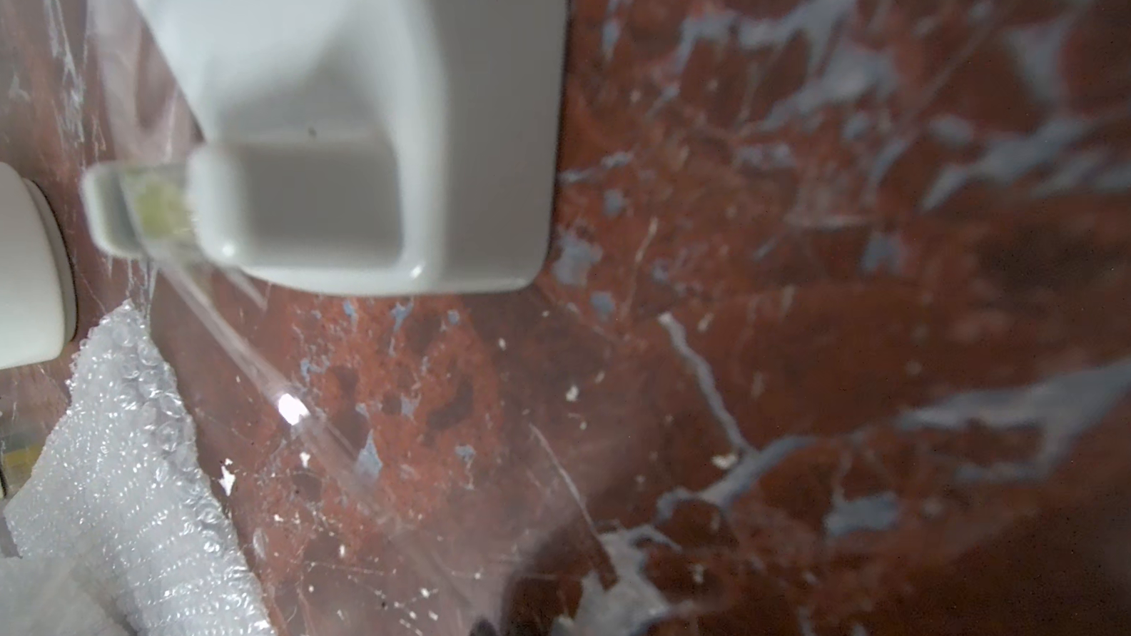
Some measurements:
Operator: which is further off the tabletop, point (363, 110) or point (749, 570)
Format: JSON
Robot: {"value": "point (363, 110)"}
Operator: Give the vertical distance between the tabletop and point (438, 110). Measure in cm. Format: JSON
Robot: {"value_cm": 2.5}
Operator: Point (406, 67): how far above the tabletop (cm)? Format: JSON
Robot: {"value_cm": 2.8}
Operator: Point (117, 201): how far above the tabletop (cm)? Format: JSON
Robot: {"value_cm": 4.3}
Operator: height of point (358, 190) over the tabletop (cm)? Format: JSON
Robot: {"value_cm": 3.2}
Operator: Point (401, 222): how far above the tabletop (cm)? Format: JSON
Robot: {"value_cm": 2.7}
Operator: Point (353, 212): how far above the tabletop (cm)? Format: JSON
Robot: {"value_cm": 3.3}
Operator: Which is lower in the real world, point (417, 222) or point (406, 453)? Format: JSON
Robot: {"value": "point (406, 453)"}
